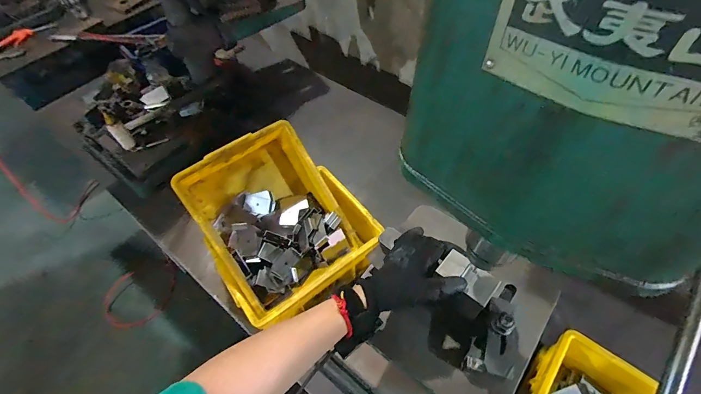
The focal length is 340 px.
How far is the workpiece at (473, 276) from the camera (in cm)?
43.2
